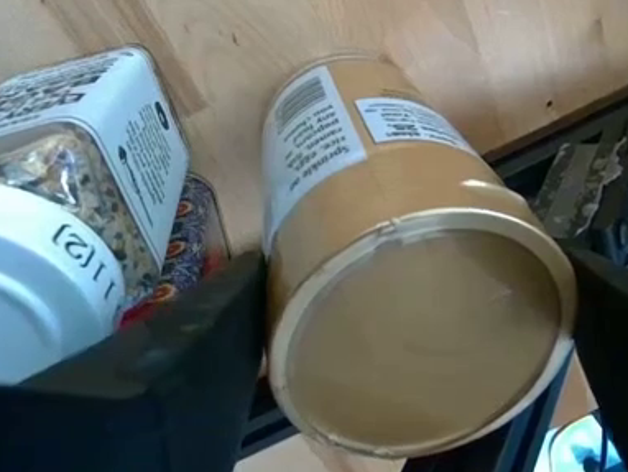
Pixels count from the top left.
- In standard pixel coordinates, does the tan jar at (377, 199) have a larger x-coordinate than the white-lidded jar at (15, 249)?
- yes
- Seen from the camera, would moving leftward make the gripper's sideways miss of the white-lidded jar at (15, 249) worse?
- no
